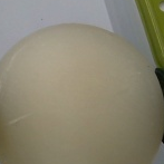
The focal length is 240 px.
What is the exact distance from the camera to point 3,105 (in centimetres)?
8.1

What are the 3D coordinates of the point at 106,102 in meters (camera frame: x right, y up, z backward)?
(0.008, -0.006, -0.082)

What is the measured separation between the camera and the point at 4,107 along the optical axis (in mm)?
81

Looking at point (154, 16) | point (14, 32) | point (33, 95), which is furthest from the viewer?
point (14, 32)

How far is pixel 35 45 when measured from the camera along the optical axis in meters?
0.083

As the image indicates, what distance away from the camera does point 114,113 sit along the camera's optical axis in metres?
0.083

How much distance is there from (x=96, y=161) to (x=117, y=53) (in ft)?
0.121

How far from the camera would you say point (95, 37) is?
85 mm

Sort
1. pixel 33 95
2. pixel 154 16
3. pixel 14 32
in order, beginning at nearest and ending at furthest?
1. pixel 33 95
2. pixel 154 16
3. pixel 14 32

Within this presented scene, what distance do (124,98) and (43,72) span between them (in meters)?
0.029

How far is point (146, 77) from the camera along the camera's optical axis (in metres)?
0.089

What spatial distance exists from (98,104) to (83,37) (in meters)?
0.023

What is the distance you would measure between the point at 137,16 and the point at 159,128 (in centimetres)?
13.8

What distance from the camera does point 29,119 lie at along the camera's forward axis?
0.080 m

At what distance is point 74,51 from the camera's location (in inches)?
3.21

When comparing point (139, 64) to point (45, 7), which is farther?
point (45, 7)

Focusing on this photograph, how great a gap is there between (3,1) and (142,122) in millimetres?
163

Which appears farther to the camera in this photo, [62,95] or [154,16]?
[154,16]

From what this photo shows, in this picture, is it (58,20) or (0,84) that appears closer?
(0,84)

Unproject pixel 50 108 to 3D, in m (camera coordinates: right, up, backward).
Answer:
(-0.010, -0.009, -0.080)

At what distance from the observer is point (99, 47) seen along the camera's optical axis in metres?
0.084

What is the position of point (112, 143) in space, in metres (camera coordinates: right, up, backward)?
(0.010, -0.020, -0.084)

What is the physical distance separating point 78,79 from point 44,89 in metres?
0.012
